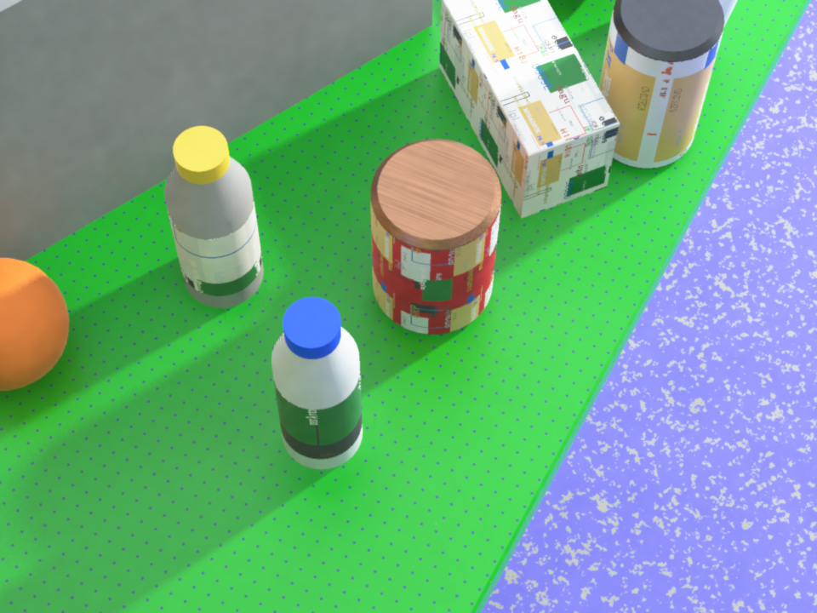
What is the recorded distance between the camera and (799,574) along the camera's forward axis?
1.79m

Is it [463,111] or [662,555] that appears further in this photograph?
[662,555]

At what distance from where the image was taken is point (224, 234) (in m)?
0.95

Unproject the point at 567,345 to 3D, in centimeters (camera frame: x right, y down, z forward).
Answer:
(9.7, 2.4, 101.1)

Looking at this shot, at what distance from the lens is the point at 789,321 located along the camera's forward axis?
1.94m

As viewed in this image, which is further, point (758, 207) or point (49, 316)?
point (758, 207)

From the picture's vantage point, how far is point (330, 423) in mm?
917

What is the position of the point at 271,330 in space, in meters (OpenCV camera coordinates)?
(-0.084, 0.015, 1.015)

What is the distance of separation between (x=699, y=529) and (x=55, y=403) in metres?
1.00

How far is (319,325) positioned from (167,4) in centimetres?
21.4

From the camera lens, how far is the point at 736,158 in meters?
2.05

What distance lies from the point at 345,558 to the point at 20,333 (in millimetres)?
224

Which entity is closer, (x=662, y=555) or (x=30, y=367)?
(x=30, y=367)

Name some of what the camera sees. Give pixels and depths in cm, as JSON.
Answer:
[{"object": "bottle", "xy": [213, 220], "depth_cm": 93.6}]

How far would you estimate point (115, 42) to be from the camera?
93.1cm

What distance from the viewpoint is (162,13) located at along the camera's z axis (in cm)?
93.7

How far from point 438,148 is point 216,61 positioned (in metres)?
0.16

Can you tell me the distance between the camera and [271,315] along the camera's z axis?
1020 millimetres
